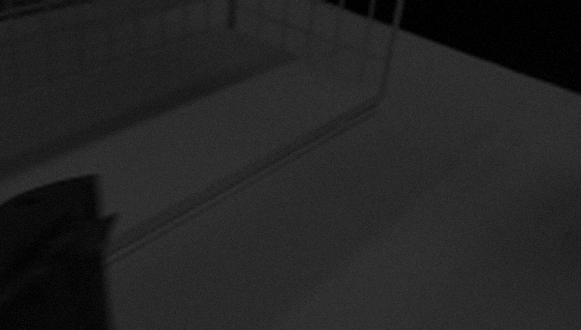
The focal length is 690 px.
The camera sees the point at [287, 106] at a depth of 19.2 inches.
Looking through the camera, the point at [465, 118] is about 21.2 inches away.
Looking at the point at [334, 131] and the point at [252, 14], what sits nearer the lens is the point at [334, 131].
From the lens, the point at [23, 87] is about 18.1 inches away.
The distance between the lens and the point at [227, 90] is 19.4 inches.
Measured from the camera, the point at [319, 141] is 18.7 inches away.
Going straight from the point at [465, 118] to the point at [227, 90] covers 7.4 inches.
